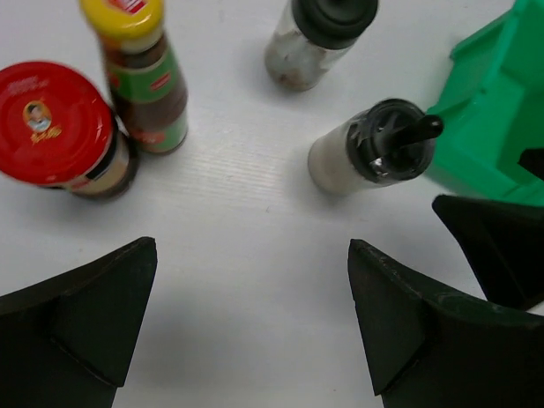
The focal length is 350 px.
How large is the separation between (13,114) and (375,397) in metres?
0.387

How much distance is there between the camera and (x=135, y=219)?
0.308 m

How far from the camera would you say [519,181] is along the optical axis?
1.207ft

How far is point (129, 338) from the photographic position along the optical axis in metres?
0.120

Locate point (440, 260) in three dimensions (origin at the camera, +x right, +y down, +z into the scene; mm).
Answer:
(185, 62, 383)

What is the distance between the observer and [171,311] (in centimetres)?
31.0

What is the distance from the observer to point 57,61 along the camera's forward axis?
30.0 cm

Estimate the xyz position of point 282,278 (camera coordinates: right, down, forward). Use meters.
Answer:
(0.010, 0.073, 0.338)

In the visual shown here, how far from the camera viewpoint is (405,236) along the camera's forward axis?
0.374m

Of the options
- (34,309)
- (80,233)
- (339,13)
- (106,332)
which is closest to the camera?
(34,309)

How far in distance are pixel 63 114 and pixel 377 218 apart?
29.8cm

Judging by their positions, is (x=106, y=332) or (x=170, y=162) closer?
(x=106, y=332)

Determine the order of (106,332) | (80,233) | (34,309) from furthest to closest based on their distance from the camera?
(80,233)
(106,332)
(34,309)

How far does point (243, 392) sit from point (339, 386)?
0.098 m

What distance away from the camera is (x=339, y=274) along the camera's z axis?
1.157 feet

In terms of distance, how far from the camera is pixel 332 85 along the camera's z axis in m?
0.365

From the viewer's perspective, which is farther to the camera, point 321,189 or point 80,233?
point 321,189

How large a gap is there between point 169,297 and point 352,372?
198mm

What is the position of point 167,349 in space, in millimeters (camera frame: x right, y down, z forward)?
(-95, 131, 307)

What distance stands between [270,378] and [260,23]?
1.151 ft

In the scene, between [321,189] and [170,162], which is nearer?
[170,162]

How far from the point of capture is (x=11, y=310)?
0.227 feet

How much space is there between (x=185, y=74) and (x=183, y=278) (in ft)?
0.632
